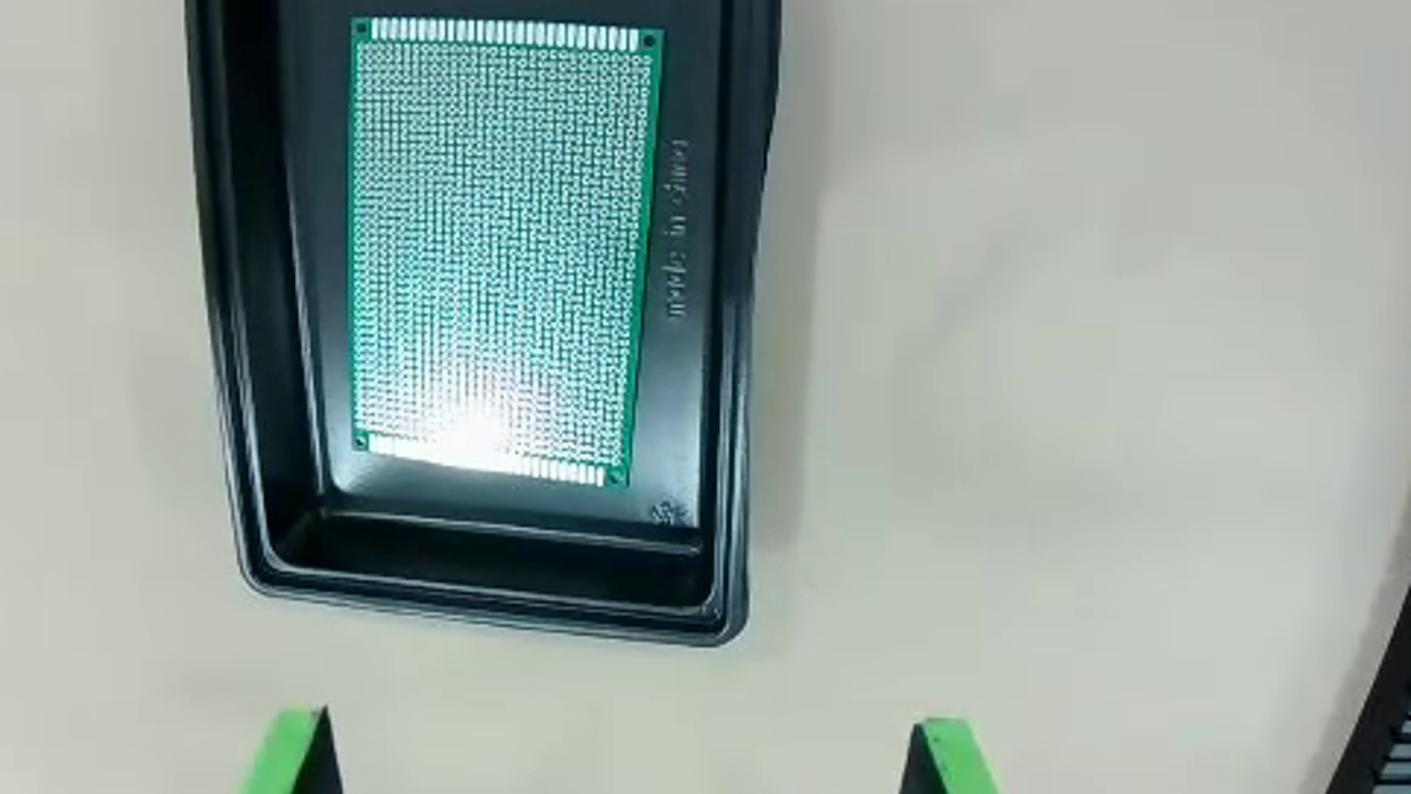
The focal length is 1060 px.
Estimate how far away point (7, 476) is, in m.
0.323
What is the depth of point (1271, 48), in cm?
20.8
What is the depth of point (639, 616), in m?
0.263
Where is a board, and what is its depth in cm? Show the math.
Pixel: (502, 253)
Opposite edges: (477, 469), (509, 22)
Size in the image = √((509 - 477)² + (469 - 22)²) = 448 px
Real size ≈ 11.8 cm
Distance from the camera = focal length × real size / size in the image = 1060 × 11.8 / 448 = 27.9 cm
